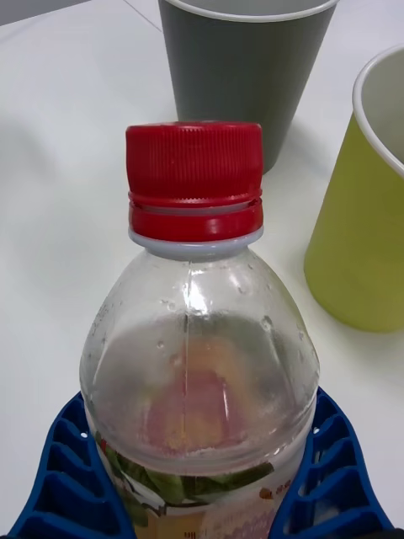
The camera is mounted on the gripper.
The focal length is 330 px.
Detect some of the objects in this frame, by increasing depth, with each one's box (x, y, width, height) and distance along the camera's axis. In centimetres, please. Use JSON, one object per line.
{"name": "yellow-green paper cup", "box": [305, 45, 99, 287], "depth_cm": 30.1}
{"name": "dark gray paper cup", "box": [159, 0, 179, 171], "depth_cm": 32.8}

